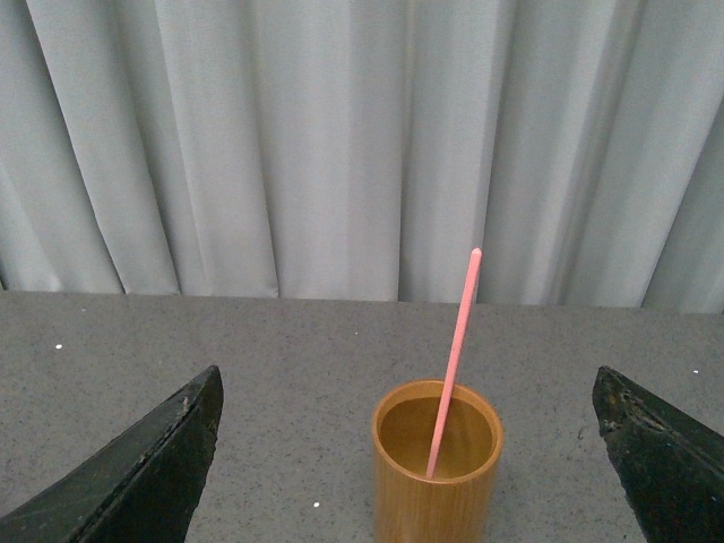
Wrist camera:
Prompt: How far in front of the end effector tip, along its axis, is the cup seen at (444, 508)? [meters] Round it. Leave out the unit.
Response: 0.09

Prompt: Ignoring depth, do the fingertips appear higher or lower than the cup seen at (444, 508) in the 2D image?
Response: higher

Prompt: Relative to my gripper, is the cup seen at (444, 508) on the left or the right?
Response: right

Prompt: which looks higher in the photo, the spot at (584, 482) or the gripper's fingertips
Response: the gripper's fingertips

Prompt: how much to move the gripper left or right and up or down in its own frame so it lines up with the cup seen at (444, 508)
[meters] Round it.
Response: 0.04 right, 0.18 down

